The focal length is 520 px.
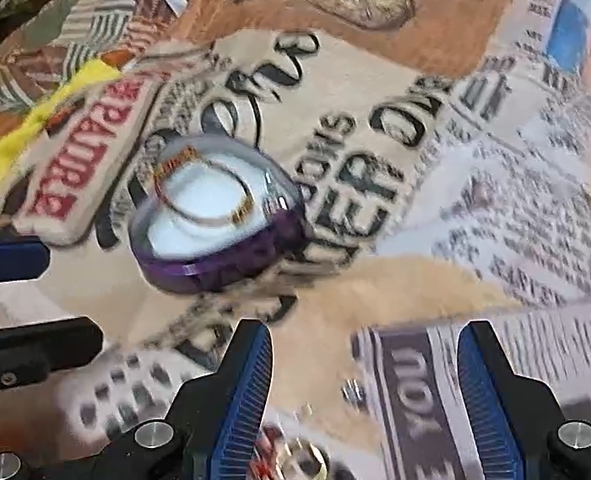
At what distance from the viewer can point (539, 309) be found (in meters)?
0.249

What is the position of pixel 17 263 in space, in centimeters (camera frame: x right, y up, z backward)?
(-11.6, -1.1, -19.4)

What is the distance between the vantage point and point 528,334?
24.0 centimetres

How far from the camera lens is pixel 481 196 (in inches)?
11.89

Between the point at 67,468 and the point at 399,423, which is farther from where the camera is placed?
the point at 399,423

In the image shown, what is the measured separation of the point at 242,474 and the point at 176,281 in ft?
0.679

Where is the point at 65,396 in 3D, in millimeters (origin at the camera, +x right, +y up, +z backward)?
(-105, -71, -212)

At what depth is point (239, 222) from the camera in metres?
0.296

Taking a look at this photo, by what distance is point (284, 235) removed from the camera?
29.8 cm

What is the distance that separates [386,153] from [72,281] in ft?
0.705

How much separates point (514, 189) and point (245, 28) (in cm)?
32.5

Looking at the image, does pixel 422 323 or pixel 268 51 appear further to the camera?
pixel 268 51

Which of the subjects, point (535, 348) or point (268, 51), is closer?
point (535, 348)

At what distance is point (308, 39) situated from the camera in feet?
1.446

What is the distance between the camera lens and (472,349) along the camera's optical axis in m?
0.107

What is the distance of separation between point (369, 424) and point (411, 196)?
0.527 ft

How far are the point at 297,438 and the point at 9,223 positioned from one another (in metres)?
0.246

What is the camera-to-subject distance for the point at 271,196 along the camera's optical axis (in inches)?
11.98

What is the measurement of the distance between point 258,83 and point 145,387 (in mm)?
284

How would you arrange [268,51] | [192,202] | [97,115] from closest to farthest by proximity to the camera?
[192,202]
[97,115]
[268,51]

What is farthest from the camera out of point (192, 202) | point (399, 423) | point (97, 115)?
point (97, 115)

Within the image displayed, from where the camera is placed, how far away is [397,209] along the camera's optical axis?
318 mm

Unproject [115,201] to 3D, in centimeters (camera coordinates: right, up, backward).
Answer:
(-12.3, 2.5, -34.0)
